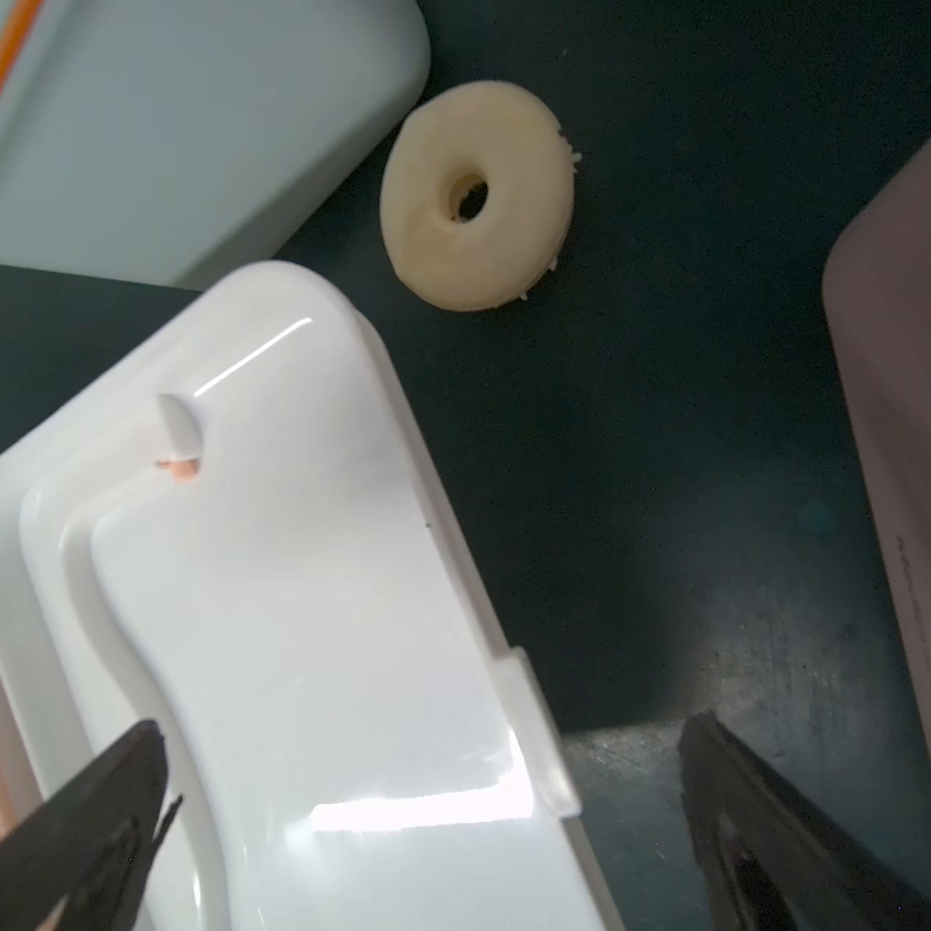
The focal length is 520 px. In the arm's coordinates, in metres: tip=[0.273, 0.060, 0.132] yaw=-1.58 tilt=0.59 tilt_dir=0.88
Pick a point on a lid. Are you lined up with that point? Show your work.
Lid: pixel (262, 606)
Going straight down, the gripper lands at: (469, 684)
Offset right in the picture: about -0.060 m
Offset up in the picture: about 0.007 m
Picture right, in the arm's axes = (cos(yaw), sin(yaw)) = (cos(-1.58), sin(-1.58)) = (-0.009, -1.000)
Picture up, in the arm's axes = (-sin(yaw), cos(yaw)) = (1.000, -0.009)
Move = offset right * picture right + offset up * picture up = -0.060 * (-0.009, -1.000) + 0.007 * (1.000, -0.009) = (0.008, 0.060) m
Target = tip + move = (0.273, 0.060) + (0.008, 0.060) = (0.281, 0.120) m
Distance to move = sqrt(0.008^2 + 0.060^2) = 0.061 m
Lined up (within 0.02 m)? 0.061 >= 0.02, so no
